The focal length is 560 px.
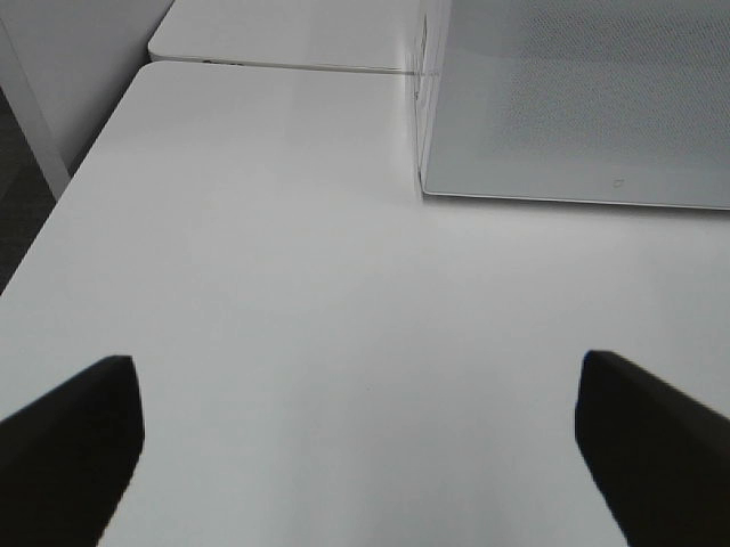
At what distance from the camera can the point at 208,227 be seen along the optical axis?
50.1 centimetres

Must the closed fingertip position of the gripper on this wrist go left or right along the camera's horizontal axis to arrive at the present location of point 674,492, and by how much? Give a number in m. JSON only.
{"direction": "right", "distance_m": 0.049}

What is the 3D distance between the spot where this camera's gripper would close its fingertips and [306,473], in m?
0.257

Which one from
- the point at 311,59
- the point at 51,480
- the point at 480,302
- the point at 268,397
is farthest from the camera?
the point at 311,59

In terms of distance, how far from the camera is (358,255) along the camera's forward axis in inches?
18.83

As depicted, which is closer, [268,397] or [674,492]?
[674,492]

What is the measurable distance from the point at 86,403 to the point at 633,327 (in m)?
0.415

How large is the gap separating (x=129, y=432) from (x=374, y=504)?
25.9 cm

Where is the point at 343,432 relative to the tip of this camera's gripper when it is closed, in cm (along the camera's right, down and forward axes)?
(-1.2, 8.9, 24.9)

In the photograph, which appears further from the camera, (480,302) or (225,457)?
(480,302)

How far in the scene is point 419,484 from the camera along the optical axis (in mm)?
347

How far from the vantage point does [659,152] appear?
0.454 m

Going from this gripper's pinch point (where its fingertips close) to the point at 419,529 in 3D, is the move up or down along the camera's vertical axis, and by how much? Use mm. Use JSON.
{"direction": "down", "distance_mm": 131}

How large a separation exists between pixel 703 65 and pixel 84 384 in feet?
1.446

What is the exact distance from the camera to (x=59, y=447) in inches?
3.54

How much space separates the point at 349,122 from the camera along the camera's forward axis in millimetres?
611

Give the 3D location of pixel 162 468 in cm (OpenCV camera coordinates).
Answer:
(-12.4, 13.7, 35.2)

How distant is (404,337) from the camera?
421 mm

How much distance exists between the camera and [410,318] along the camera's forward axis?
0.433m

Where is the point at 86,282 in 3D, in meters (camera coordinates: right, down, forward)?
(-0.222, 0.027, 0.455)

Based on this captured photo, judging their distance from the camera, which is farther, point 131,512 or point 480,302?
point 480,302

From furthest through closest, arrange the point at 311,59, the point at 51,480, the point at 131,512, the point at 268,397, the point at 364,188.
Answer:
1. the point at 311,59
2. the point at 364,188
3. the point at 268,397
4. the point at 131,512
5. the point at 51,480

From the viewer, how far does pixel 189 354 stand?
0.409 metres

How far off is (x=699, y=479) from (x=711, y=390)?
0.368 m

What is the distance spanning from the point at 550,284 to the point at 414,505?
0.208 m

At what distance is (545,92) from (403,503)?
0.302m

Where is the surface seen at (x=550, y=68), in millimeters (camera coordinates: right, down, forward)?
(135, -129, 407)
